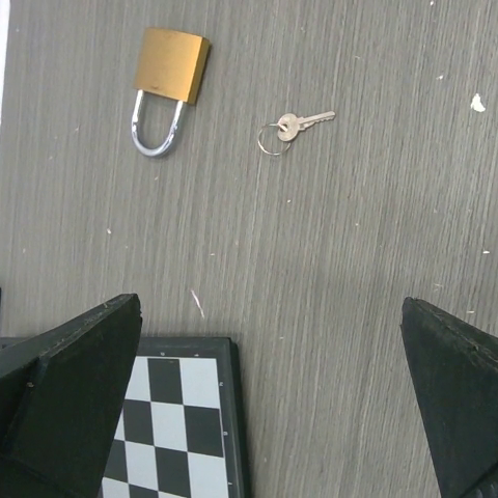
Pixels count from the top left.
Right now, the small silver key at pixel <292, 123> is 19.4 centimetres from the gripper tips.
To reach the brass padlock at pixel <175, 51>, the hand has to go left.
The brass padlock at pixel <175, 51> has a depth from the camera of 34.7 centimetres.
